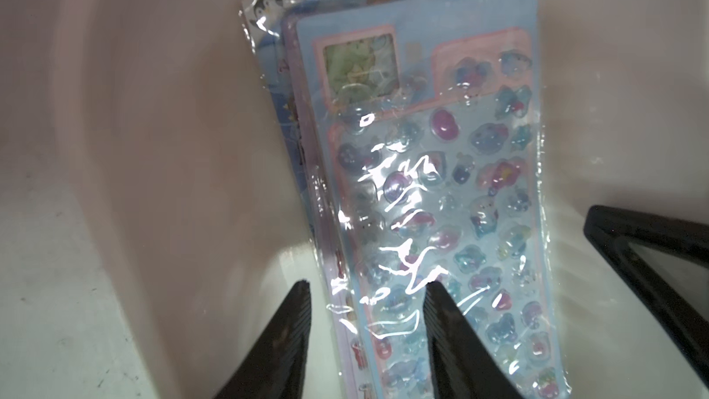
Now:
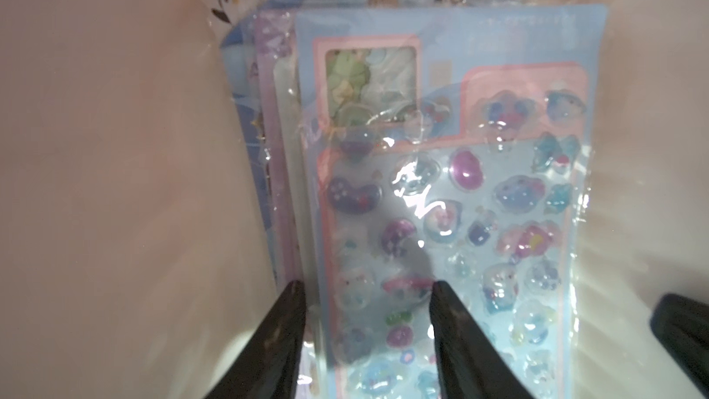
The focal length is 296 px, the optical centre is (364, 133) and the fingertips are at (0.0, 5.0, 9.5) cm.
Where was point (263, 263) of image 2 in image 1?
[300, 218]
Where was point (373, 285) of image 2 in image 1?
[383, 227]
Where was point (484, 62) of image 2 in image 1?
[447, 37]
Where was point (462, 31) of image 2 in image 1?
[426, 15]
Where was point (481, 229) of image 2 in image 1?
[462, 171]
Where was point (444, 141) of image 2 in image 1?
[424, 104]
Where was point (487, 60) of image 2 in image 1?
[449, 35]
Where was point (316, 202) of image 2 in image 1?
[330, 166]
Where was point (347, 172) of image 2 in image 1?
[352, 140]
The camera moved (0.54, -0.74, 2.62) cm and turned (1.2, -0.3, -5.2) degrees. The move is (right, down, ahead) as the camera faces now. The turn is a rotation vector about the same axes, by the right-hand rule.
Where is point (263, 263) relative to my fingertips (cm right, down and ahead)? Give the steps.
In image 1: (300, 218)
Lens distortion: small
Corrected for the turn = (300, 218) rotated by (-1.2, 0.3, 5.2) degrees = (293, 219)
Parallax in y = 219 - 263 = -44 px
Pixels from centre = 219 - 133 = 86 px
Depth = (focal length × move down - pixels from centre × move ahead) / parallax = (296 × (-0.74) - 86 × 2.62) / (-44) = (-219.04 - 225.32) / (-44) = -444.36 / (-44) = 10.1 cm
Right of the camera ≈ -3.5 cm
Down from the camera ≈ 4.2 cm
From the fingertips = (right, down, depth) - fingertips = (-3.5, 4.2, 10.1) - (0.0, 5.0, 9.5) = (-3.5, -0.8, 0.6) cm
Would closing now pinch that exact spot? maybe
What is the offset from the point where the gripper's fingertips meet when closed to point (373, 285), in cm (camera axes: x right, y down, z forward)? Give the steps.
In image 1: (383, 227)
Lens distortion: small
Corrected for the turn = (383, 227) rotated by (-1.2, 0.3, 5.2) degrees = (376, 235)
Parallax in y = 235 - 285 = -50 px
Pixels from centre = 235 - 133 = 102 px
Depth = (focal length × move down - pixels from centre × move ahead) / parallax = (296 × (-0.74) - 102 × 2.62) / (-50) = (-219.04 - 267.24) / (-50) = -486.28 / (-50) = 9.7 cm
Right of the camera ≈ 0.3 cm
Down from the camera ≈ 4.7 cm
From the fingertips = (right, down, depth) - fingertips = (0.3, 4.7, 9.7) - (0.0, 5.0, 9.5) = (0.3, -0.3, 0.2) cm
Would closing now pinch that exact spot? yes
